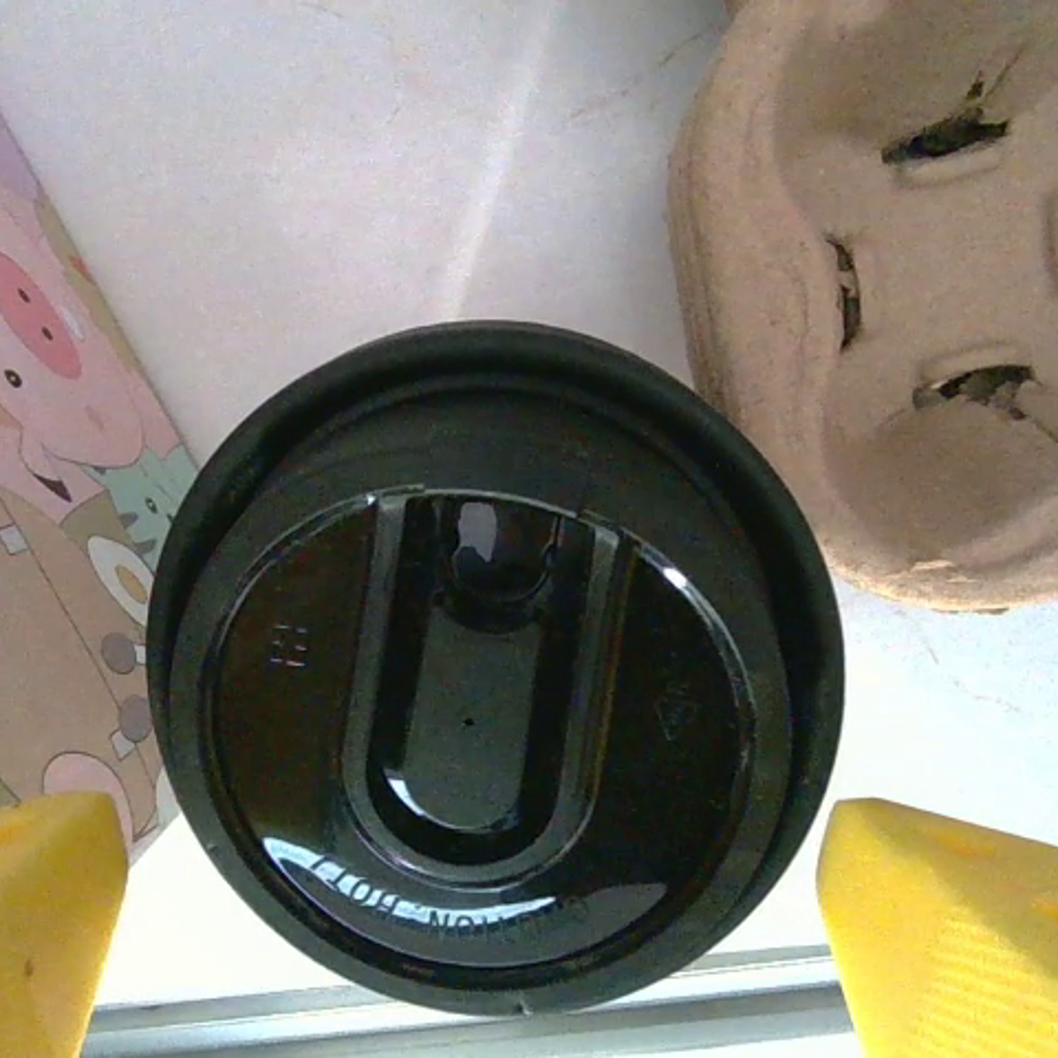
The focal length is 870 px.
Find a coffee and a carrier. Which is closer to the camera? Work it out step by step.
Coffee: pixel (488, 686), depth ~ 9.4 cm
Carrier: pixel (931, 285), depth ~ 15.9 cm
Depths: 9.4 < 15.9
Closer to the camera: coffee
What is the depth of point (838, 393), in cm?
16.5
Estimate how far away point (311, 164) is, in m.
0.204
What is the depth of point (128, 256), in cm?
21.4
